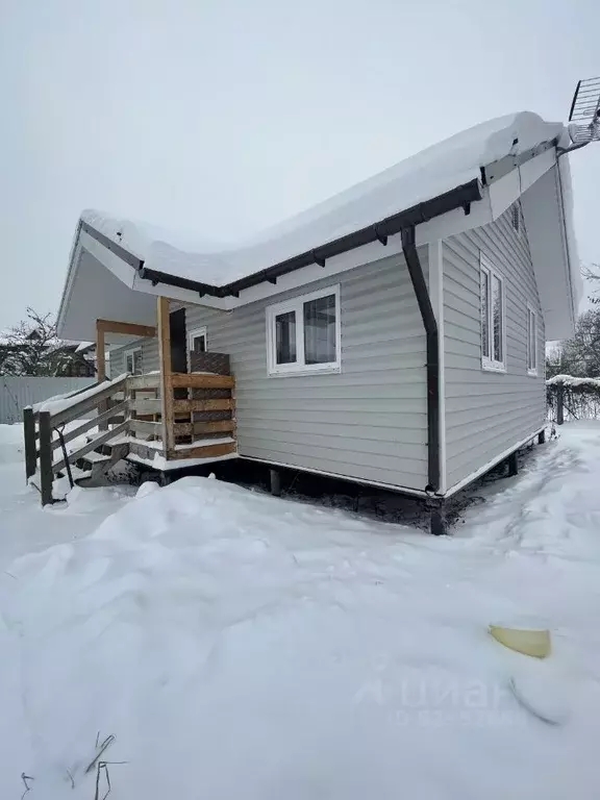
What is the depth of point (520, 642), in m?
1.989
